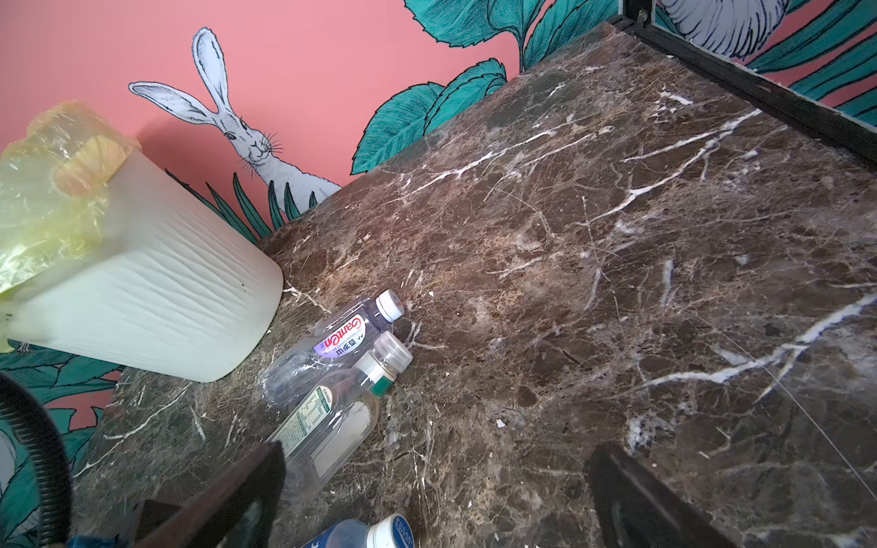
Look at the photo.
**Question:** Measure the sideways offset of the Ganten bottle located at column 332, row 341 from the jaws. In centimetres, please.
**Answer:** 10.7 cm to the left, more or less.

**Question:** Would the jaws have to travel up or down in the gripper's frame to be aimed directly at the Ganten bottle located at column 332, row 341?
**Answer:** For pointing at the Ganten bottle located at column 332, row 341, the required vertical shift in the tool frame is down.

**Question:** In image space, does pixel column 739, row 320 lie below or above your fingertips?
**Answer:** In the picture, pixel column 739, row 320 is above the fingertips.

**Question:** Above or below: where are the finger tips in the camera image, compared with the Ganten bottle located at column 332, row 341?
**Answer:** The finger tips appear below the Ganten bottle located at column 332, row 341 in the camera image.

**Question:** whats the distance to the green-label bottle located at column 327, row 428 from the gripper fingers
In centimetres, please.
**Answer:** 21.7 cm in a straight line.

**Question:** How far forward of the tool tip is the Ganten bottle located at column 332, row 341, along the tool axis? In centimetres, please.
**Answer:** The Ganten bottle located at column 332, row 341 is 20.9 cm ahead.

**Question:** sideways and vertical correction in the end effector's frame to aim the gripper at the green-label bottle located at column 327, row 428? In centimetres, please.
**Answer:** It's 9.4 cm to the left and 14.5 cm down.

